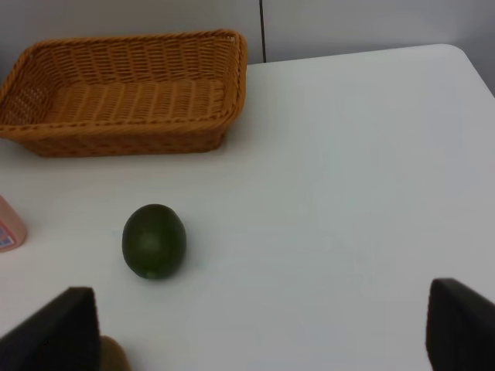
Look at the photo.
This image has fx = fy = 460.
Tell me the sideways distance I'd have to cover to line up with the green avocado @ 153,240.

8.5 cm left.

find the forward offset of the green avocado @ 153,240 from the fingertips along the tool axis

26.1 cm.

